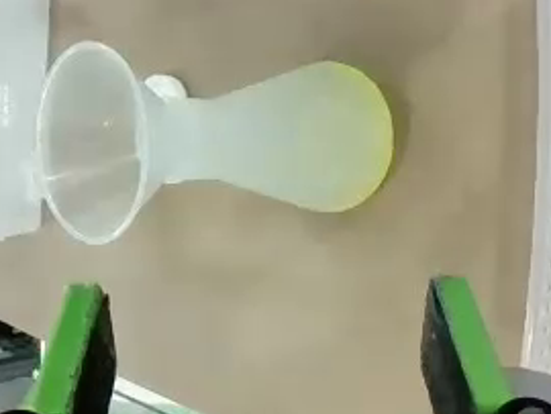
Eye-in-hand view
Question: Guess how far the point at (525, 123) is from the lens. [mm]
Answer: 434 millimeters.

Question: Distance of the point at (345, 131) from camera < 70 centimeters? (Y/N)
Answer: Y

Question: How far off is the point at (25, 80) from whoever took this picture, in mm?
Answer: Maybe 741 millimeters.

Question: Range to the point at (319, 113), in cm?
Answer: The camera is 45.0 centimeters from the point at (319, 113).

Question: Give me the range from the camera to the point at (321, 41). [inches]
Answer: Roughly 20.7 inches from the viewpoint.

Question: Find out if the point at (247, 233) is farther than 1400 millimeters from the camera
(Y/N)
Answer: N

